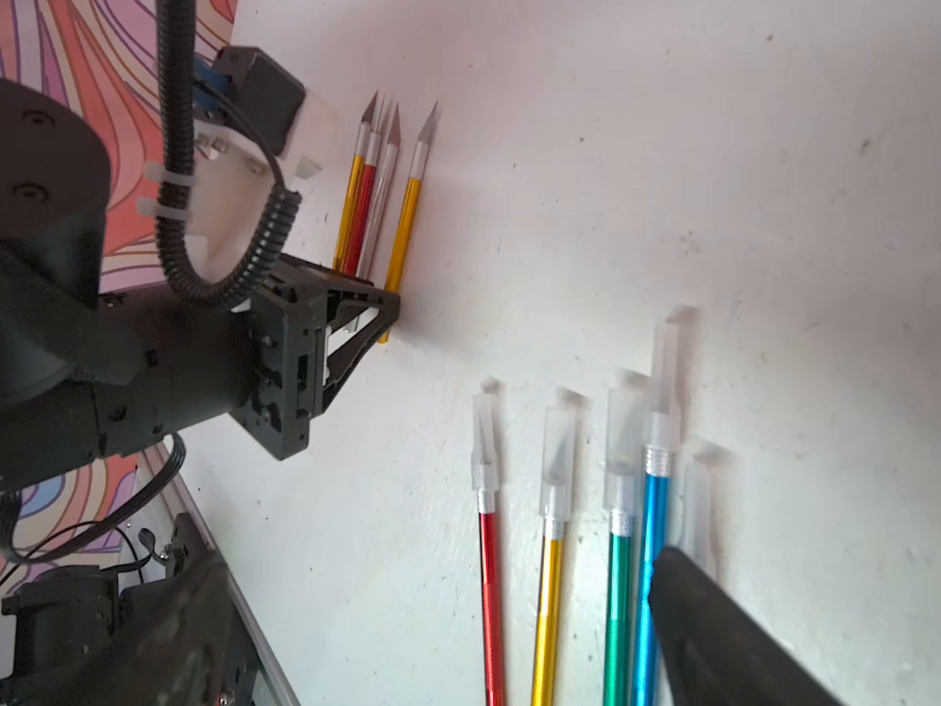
Is the translucent protective cap @ <562, 417> within a radius of 30 cm around the gripper fingertips?
Options: Yes | No
Yes
